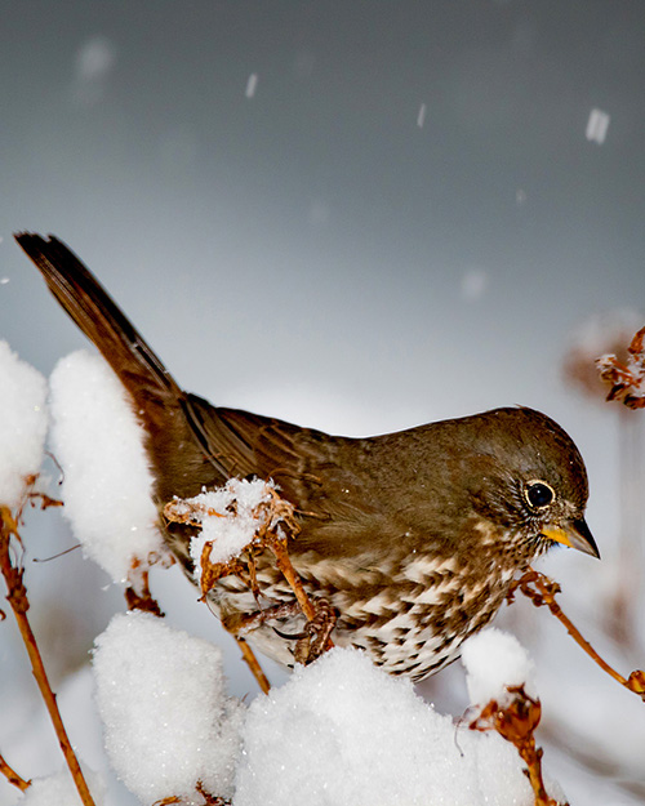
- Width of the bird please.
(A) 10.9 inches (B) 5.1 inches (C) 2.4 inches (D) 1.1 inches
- C
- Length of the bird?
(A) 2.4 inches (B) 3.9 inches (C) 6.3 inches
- C
